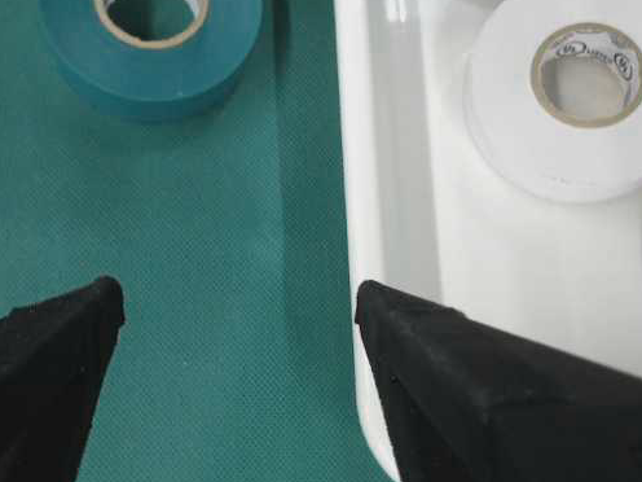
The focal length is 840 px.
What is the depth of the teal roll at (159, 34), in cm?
26.8
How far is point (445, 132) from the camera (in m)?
0.295
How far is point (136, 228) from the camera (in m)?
0.274
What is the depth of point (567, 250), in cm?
29.2
